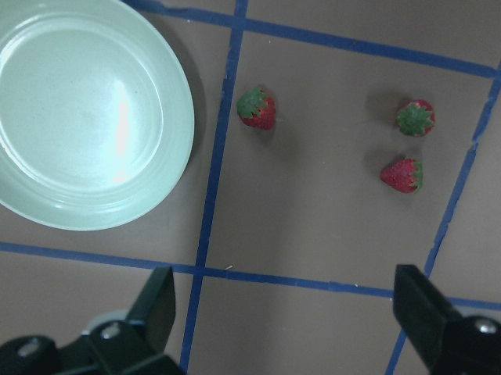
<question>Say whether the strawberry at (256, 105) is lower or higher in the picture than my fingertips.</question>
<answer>The strawberry at (256, 105) is higher in the picture.</answer>
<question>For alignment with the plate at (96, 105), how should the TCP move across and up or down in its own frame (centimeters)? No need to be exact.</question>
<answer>Move 15 cm left and 7 cm up.</answer>
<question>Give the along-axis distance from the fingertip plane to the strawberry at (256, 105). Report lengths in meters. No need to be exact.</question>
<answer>The strawberry at (256, 105) is 0.15 m ahead.</answer>
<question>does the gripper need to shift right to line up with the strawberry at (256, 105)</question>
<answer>No.</answer>
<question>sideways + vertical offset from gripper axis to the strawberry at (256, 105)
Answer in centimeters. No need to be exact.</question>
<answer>Go 2 cm left and 7 cm up.</answer>
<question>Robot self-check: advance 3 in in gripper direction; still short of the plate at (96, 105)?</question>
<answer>Yes.</answer>
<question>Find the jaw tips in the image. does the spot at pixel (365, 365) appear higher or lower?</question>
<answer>In the image, the spot at pixel (365, 365) appears lower than the jaw tips.</answer>
